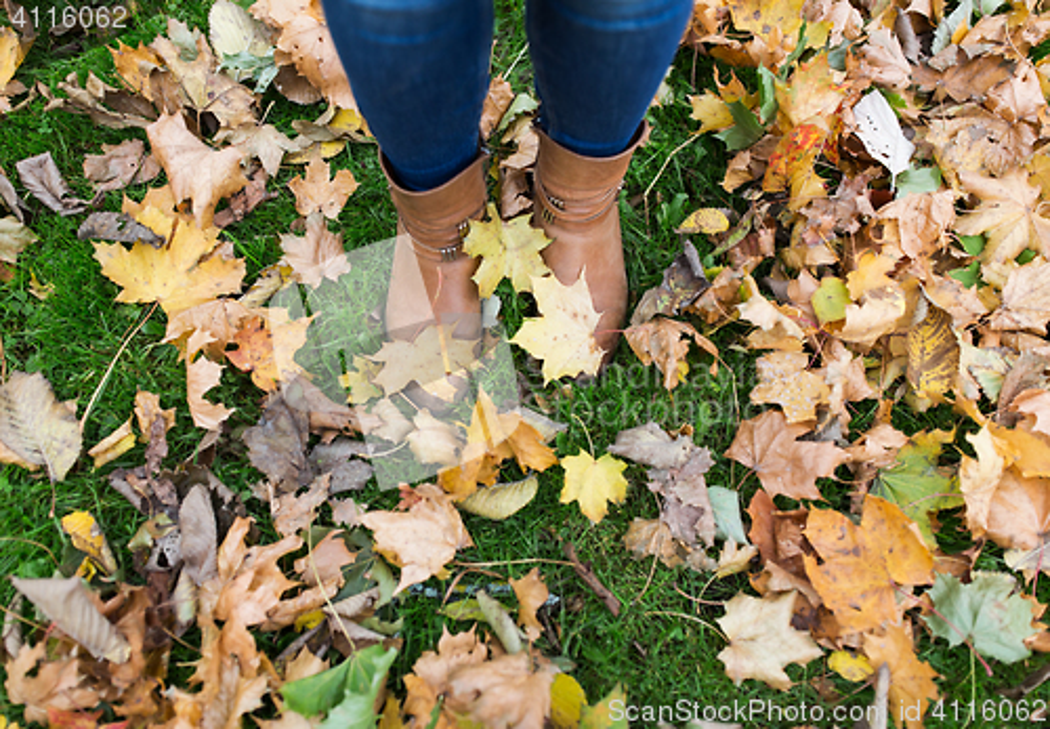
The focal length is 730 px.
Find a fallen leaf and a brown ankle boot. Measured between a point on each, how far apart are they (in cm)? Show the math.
Fallen leaf: pixel (171, 269), depth ≈ 74.9 cm
Brown ankle boot: pixel (586, 225), depth ≈ 69.1 cm
Difference in the image plane ≈ 42.5 cm
Depth difference = 74.9 − 69.1 = 5.8 cm
Total distance = √(difference in the image plane² + depth difference²) = √(42.5² + 5.8²) = 42.9 cm
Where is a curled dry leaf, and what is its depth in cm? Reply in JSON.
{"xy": [784, 454], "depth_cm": 69.1}
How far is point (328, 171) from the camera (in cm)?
80.9
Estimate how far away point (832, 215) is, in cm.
76.5
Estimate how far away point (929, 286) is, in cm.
73.7
